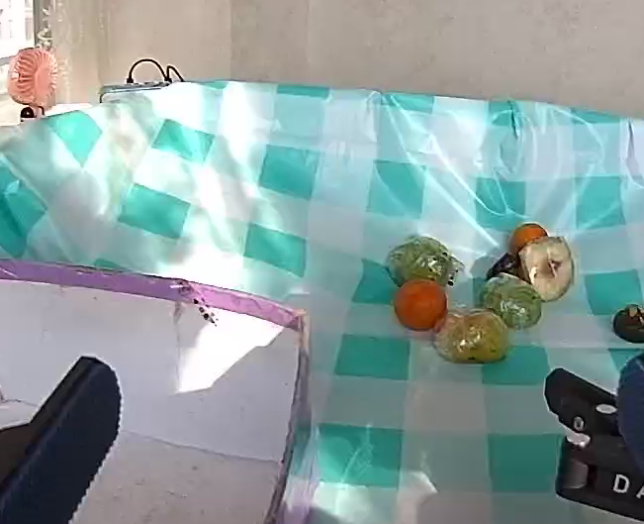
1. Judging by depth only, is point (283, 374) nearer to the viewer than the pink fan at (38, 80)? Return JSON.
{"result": true}
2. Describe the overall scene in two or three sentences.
A sunlit table is covered with a shiny green and white checked cloth, on which a cluster of fruit or vegetables sits, some of it apparently wrapped in clear plastic. A white box with a purple rim is at the lower left, and dark gripper parts show at the bottom left and right edges. A plain wall is in the background, with a small fan near the far left.
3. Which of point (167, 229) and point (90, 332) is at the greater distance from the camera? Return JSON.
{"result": "point (167, 229)"}
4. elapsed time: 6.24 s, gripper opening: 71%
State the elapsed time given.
6.24 s
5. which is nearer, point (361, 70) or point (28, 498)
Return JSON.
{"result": "point (28, 498)"}
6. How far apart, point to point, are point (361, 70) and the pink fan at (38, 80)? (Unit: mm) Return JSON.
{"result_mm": 612}
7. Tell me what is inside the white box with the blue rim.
The rim is purple, and the visible part of the box looks empty.
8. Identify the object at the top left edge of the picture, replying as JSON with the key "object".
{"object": "small pink fan"}
